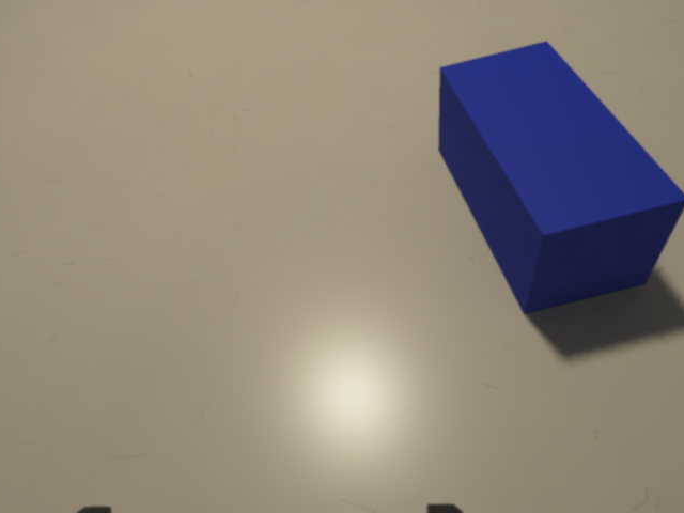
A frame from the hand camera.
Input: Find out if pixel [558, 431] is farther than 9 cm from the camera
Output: Yes
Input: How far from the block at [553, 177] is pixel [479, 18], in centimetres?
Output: 19.3 cm
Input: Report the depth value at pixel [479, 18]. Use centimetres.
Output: Roughly 34.2 cm from the viewpoint.
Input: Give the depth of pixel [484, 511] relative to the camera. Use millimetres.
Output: Around 171 mm.
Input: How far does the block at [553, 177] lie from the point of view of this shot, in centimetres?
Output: Close to 19.0 cm.
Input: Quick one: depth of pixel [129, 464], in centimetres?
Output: Looks like 19.2 cm.
